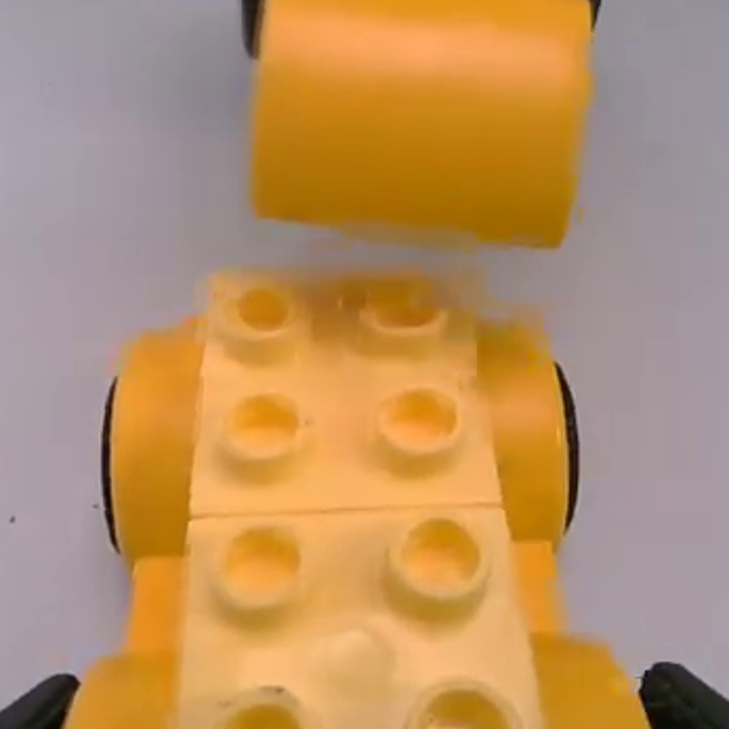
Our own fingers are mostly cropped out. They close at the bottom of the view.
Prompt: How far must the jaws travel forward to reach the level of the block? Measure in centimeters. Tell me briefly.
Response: I'd say 1.6 centimetres.

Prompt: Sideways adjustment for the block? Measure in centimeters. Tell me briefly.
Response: Roughly 0.5 centimetres right.

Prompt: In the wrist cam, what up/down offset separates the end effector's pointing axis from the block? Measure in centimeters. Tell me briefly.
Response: Around 6.4 centimetres up, I think.

